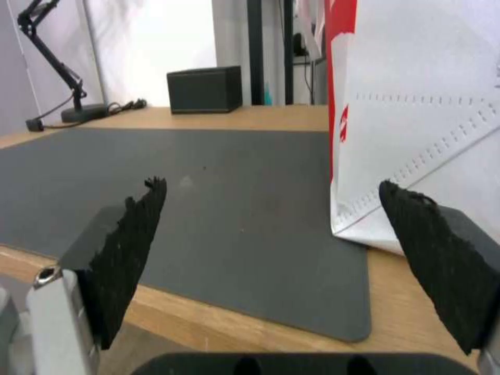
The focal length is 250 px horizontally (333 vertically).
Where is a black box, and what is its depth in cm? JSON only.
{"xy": [211, 90], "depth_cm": 74.4}
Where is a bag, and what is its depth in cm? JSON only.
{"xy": [414, 65], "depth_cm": 17.5}
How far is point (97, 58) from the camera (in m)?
1.016
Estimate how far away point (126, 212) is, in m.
0.094
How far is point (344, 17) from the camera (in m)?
0.200
